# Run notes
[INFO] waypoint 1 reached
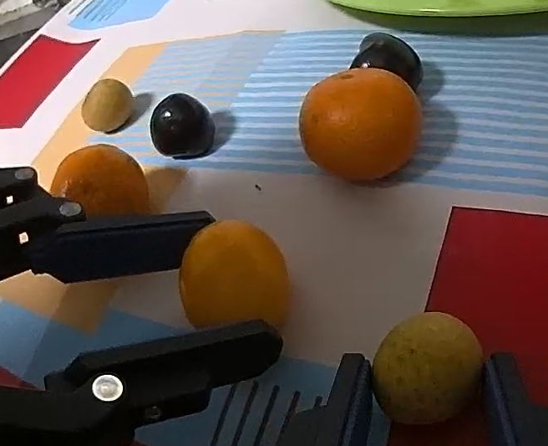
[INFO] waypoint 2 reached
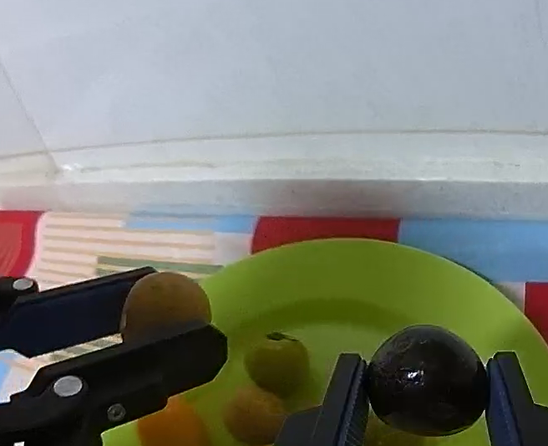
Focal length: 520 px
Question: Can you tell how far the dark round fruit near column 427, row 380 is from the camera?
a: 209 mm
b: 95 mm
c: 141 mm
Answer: b

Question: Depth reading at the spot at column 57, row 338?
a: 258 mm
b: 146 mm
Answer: b

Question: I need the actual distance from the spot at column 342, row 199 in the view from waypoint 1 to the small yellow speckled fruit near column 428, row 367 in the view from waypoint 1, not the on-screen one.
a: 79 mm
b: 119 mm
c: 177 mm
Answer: a

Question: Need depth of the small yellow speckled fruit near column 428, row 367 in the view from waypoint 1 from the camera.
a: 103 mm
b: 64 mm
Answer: a

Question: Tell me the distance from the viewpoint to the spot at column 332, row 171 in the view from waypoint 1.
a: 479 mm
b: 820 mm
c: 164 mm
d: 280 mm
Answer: c

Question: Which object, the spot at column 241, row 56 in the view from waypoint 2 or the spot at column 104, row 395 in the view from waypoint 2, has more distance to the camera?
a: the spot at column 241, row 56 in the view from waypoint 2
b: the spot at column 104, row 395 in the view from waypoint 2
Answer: a

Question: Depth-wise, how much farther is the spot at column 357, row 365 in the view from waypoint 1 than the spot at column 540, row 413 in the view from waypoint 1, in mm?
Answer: 27 mm

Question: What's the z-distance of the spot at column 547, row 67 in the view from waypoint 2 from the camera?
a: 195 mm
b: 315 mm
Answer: a

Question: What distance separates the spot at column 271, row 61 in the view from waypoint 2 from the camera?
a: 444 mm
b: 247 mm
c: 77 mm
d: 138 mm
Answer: b

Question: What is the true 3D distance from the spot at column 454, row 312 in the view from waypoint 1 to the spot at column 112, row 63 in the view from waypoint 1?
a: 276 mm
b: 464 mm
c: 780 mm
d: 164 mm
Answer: a

